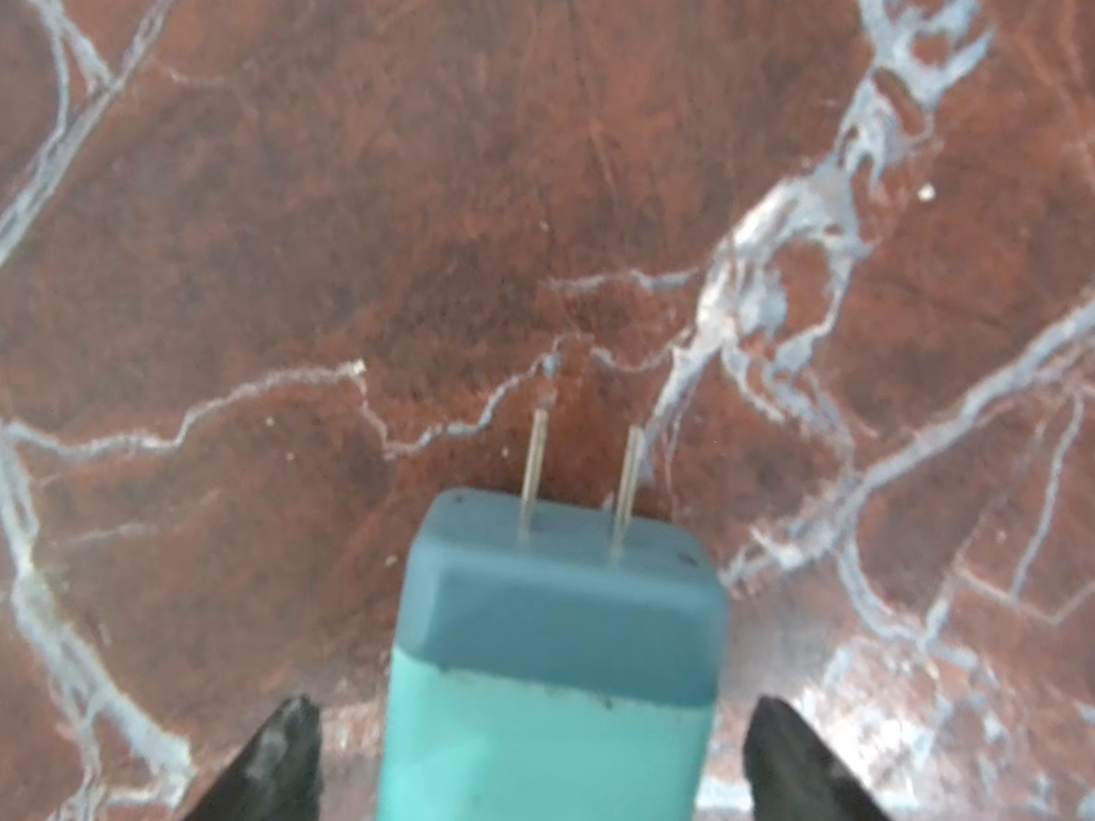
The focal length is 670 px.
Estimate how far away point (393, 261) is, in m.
0.108
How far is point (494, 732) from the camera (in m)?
0.084
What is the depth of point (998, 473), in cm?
10.7
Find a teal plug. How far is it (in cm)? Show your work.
Pixel: (566, 608)
Edge pixels: (393, 649), (714, 703)
Apparent span = √((714 − 393)² + (703 − 649)²) = 326 px
Physical span ≈ 4.0 cm
Depth = focal length × physical span / apparent span = 670 × 4.0 / 326 = 8.2 cm
